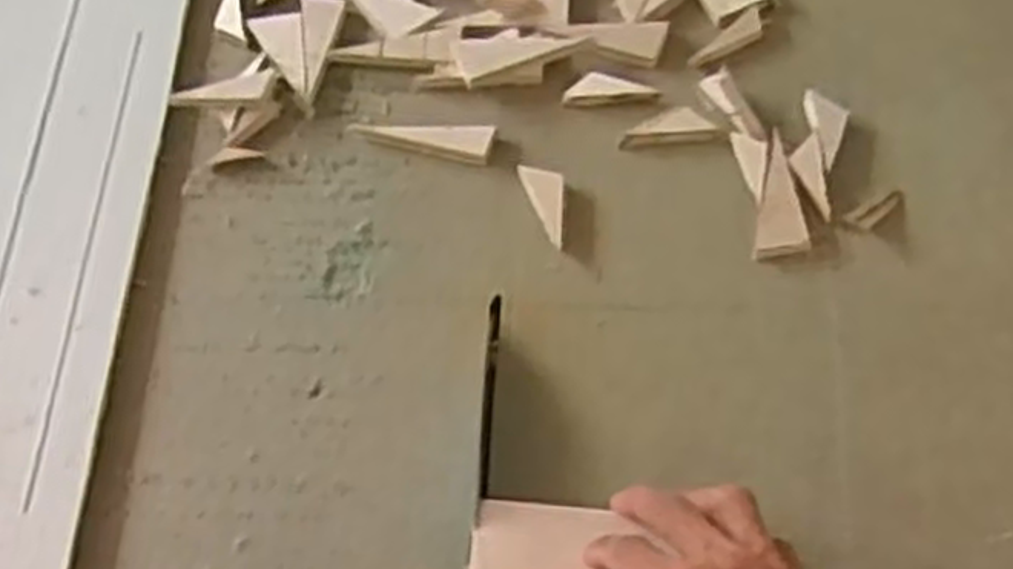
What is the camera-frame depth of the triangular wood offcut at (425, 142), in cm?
70.5
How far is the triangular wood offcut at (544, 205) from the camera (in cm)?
68.7
